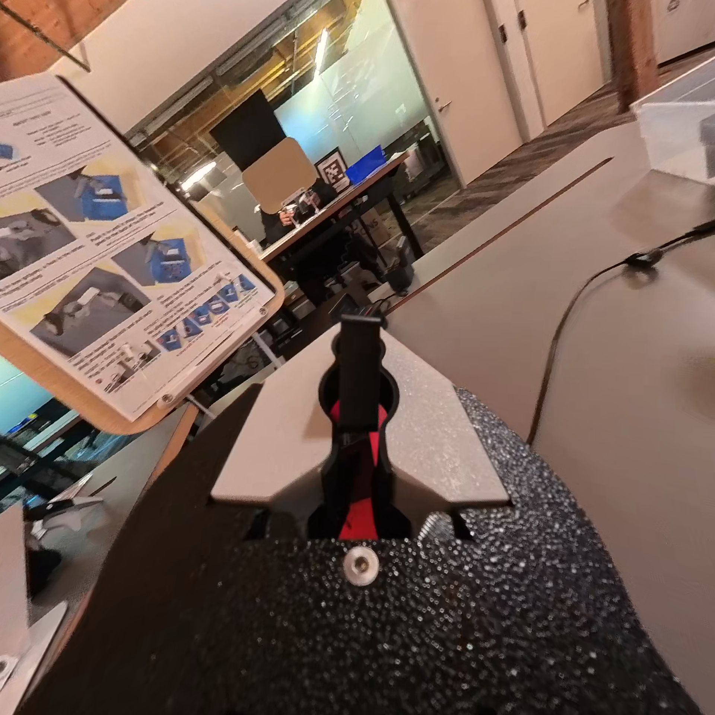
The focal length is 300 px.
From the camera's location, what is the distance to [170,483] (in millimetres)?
66

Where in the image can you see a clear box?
(677,131)

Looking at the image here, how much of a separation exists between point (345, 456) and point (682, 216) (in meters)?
0.493

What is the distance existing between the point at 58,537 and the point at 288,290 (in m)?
3.673

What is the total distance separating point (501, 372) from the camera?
34.3cm

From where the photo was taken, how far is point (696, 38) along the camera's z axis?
2760 millimetres

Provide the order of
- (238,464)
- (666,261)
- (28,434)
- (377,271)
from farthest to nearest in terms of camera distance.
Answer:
(28,434), (377,271), (666,261), (238,464)

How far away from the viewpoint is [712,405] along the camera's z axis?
213 millimetres

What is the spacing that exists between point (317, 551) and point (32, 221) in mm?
581

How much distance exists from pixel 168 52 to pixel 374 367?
4327mm

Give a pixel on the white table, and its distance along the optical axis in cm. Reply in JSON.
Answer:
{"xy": [503, 271], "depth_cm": 50.0}

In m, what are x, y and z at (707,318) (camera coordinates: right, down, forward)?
(0.303, -0.033, 0.259)

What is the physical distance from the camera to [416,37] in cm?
316.7

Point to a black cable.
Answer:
[551, 359]

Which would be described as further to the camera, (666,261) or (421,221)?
(421,221)

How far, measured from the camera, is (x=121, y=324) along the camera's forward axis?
1.374 feet

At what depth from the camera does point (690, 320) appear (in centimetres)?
26.6

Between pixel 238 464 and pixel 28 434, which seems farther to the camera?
pixel 28 434

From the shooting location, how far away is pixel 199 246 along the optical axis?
486 millimetres

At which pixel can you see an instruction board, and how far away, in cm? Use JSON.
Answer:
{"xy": [96, 240], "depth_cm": 42.3}

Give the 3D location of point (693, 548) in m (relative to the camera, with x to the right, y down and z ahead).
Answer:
(0.190, 0.108, 0.170)
